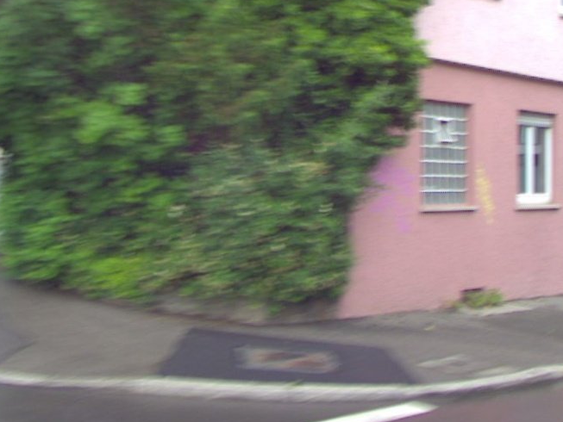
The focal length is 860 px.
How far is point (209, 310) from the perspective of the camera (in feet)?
32.2

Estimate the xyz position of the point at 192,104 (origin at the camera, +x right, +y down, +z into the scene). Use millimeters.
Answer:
(-1040, -1183, 9846)

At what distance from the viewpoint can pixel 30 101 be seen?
399 inches

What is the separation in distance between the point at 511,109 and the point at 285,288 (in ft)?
19.4

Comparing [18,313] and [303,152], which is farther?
[303,152]

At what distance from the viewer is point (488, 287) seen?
13337 mm

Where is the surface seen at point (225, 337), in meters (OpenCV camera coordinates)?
(-0.58, 1.23, 8.66)

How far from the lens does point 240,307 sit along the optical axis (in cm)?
980

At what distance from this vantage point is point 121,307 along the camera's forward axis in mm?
9577

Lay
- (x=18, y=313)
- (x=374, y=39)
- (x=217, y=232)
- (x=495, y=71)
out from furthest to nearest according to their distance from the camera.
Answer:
1. (x=495, y=71)
2. (x=374, y=39)
3. (x=217, y=232)
4. (x=18, y=313)

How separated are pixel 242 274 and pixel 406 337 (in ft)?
6.22

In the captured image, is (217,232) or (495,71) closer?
(217,232)

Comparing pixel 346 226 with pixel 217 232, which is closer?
pixel 217 232

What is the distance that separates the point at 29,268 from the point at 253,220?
276 cm

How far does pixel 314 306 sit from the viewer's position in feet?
34.4

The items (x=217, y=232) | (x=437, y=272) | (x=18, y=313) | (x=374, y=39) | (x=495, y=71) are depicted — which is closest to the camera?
(x=18, y=313)

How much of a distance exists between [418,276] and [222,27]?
4.43 meters

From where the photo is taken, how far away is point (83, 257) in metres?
9.90

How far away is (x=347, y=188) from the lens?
379 inches

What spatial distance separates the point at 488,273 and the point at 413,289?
6.28 feet

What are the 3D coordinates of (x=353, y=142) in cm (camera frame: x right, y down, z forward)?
(82, -77, 1013)

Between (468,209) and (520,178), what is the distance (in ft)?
5.09

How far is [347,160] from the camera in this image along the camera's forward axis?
10.1 meters
